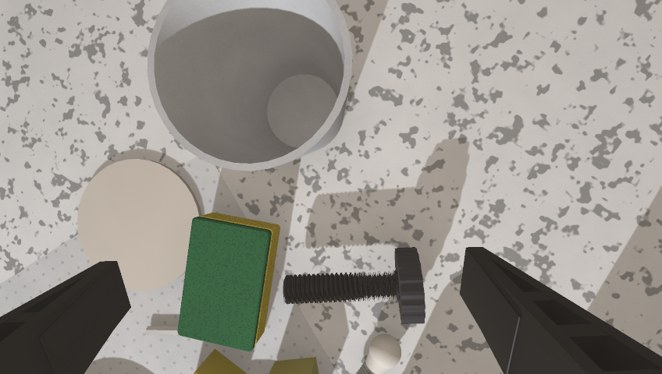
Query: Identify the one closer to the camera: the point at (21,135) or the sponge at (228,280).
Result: The sponge at (228,280).
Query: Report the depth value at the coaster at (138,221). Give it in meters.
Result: 0.261 meters.
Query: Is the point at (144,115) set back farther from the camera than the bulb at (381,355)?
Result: Yes.
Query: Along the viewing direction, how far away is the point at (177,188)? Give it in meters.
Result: 0.256 meters.
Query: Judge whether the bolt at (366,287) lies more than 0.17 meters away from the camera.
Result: Yes.
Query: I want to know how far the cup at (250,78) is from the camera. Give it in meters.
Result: 0.210 meters.
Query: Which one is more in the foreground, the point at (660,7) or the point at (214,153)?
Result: The point at (214,153).
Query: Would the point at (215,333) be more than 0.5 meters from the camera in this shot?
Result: No.
